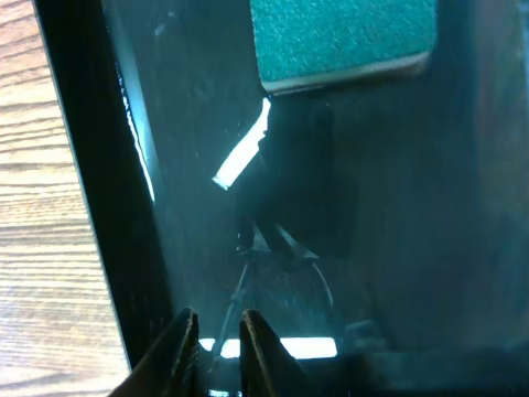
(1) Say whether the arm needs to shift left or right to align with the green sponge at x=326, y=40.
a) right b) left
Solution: a
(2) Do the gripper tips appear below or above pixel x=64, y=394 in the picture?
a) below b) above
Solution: b
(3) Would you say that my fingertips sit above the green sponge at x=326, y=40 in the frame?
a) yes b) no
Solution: b
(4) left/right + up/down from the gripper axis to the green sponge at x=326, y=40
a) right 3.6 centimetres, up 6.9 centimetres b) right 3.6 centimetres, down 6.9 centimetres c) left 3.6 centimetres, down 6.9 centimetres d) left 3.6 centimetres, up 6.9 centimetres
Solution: a
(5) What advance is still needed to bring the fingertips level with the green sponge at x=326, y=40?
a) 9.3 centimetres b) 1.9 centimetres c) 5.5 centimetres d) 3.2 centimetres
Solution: c
